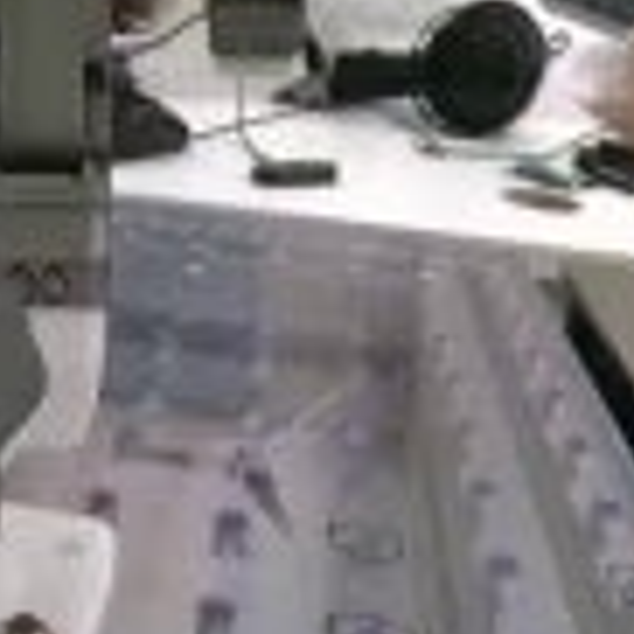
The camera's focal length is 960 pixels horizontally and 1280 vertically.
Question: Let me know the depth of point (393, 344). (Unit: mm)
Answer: 267 mm

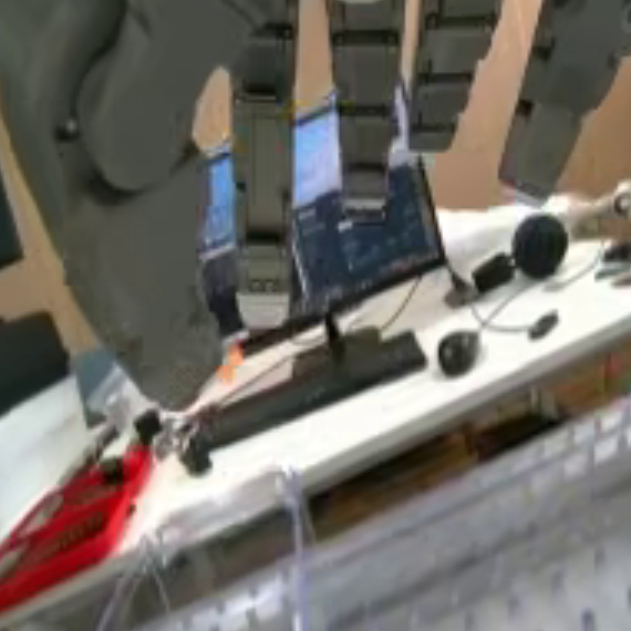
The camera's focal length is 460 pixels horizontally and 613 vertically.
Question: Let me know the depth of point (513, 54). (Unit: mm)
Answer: 2436 mm

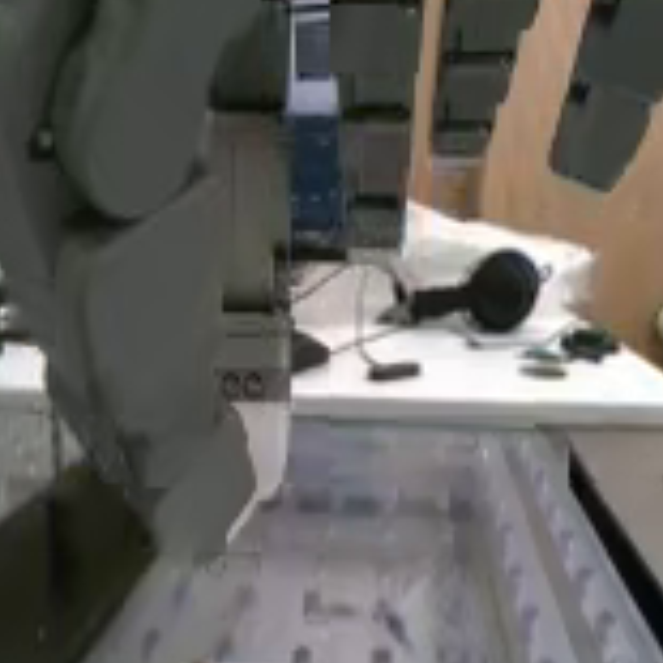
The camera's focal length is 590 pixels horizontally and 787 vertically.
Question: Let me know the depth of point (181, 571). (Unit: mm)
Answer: 220 mm

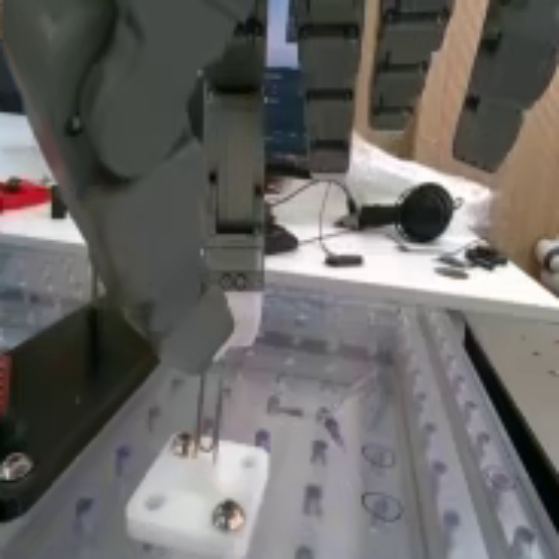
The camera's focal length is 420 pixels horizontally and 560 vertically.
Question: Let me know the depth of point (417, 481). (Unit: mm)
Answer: 160 mm

